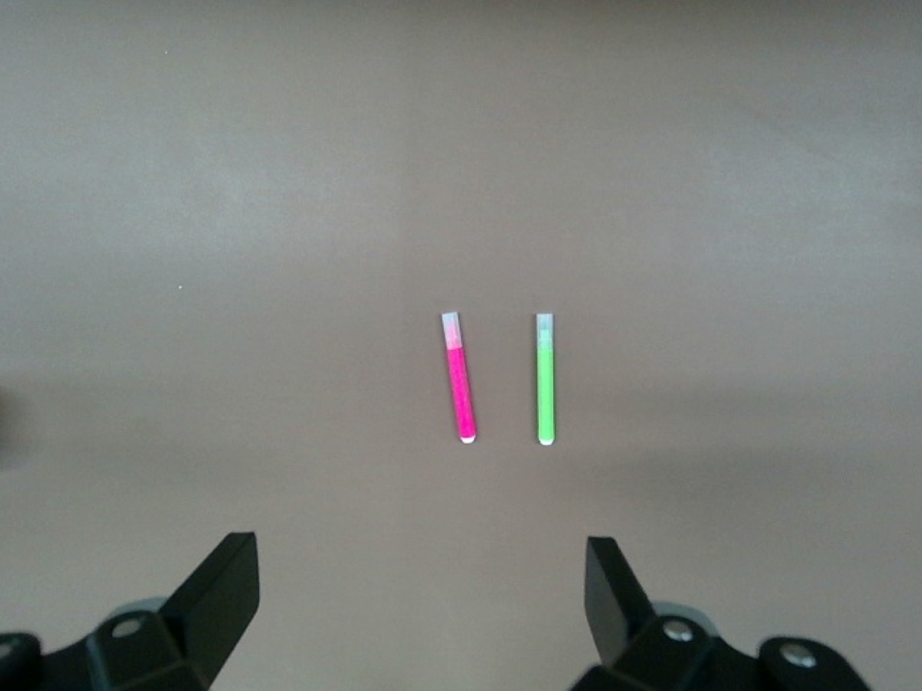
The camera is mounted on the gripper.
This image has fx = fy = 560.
### Is the green pen @ [542, 320] to be moved right or left in the image to line up with the gripper, which stays still?
left

### Would the fingertips undershoot the green pen @ [542, 320] if the gripper advanced 90 centimetres?
no

